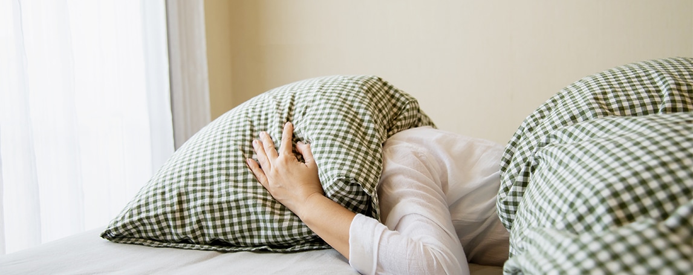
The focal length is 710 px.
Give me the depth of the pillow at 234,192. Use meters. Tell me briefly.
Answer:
The depth of the pillow at 234,192 is 1.38 metres.
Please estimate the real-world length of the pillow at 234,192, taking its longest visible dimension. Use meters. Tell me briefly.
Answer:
The length of the pillow at 234,192 is about 0.66 metres.
